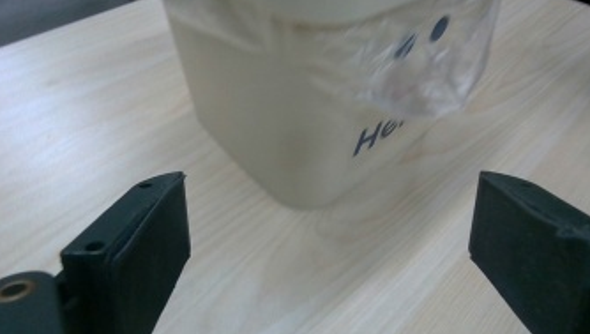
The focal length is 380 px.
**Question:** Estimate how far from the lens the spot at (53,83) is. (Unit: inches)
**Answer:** Roughly 12.8 inches.

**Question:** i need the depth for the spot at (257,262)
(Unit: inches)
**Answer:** Looks like 8.7 inches.

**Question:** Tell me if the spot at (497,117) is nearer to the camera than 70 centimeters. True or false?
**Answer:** True

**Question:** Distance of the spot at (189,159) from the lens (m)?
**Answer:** It's 0.271 meters away.

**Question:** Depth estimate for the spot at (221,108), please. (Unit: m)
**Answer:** That's 0.238 meters.

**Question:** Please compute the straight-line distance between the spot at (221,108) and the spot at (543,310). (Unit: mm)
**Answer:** It's about 201 millimeters.

